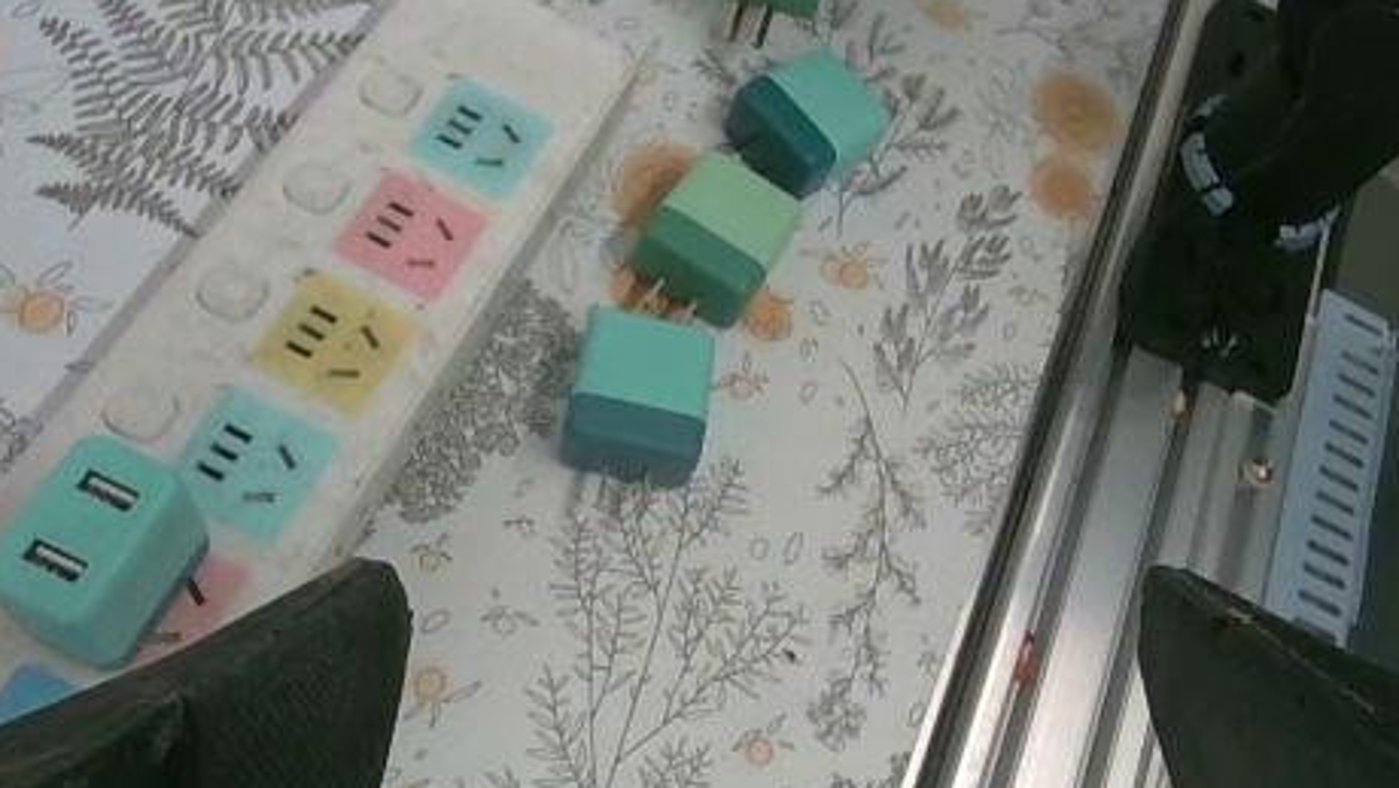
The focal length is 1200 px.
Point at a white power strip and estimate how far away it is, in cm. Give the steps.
Position in the image: (278, 372)
Endpoints: (113, 341), (354, 541)
Apparent size = √((354 - 113)² + (541 - 341)²) = 313 px
Physical size ≈ 8.3 cm
Distance from the camera = focal length · physical size / apparent size = 1200 · 8.3 / 313 = 31.8 cm
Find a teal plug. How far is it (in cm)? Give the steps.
Position in the image: (111, 533)
Endpoints: (36, 639), (161, 463)
Apparent size = √((161 - 36)² + (639 - 463)²) = 216 px
Physical size ≈ 4.5 cm
Distance from the camera = focal length · physical size / apparent size = 1200 · 4.5 / 216 = 25.0 cm
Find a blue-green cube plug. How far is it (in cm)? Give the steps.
Position in the image: (637, 406)
Endpoints: (624, 479), (655, 320)
Apparent size = √((655 - 624)² + (479 - 320)²) = 162 px
Physical size ≈ 4.9 cm
Distance from the camera = focal length · physical size / apparent size = 1200 · 4.9 / 162 = 36.3 cm
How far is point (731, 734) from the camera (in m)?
0.350
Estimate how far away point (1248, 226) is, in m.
0.471
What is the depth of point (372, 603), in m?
0.136
